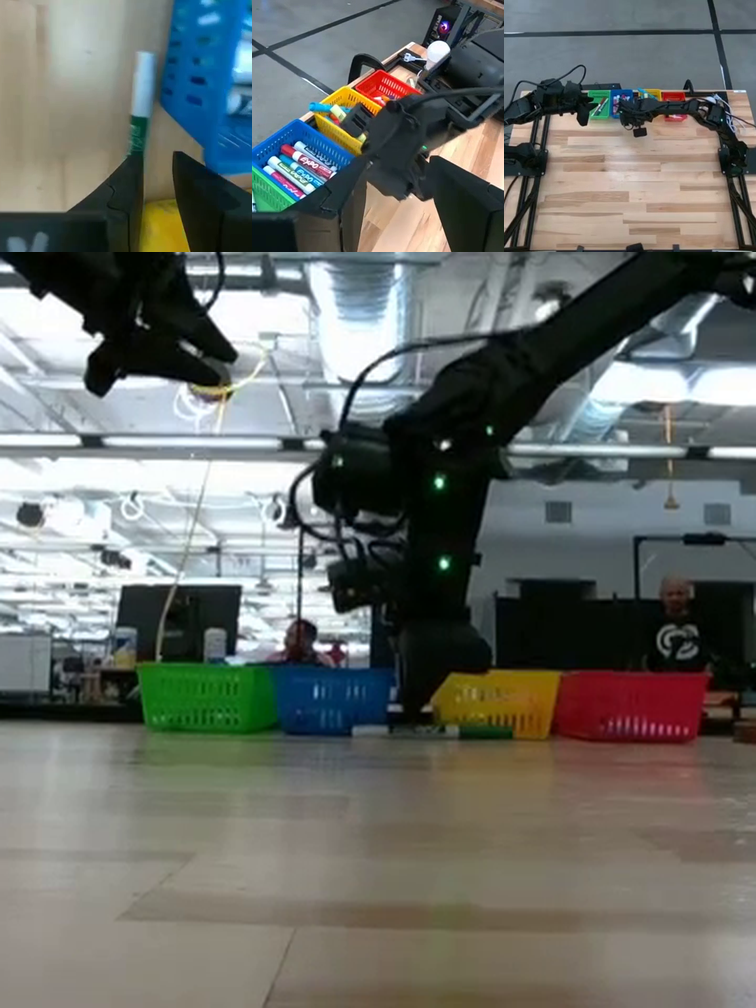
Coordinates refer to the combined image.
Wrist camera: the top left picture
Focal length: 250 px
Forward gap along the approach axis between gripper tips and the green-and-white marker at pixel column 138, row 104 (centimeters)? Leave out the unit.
1.6

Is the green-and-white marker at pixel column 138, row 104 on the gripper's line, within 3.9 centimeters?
Yes.

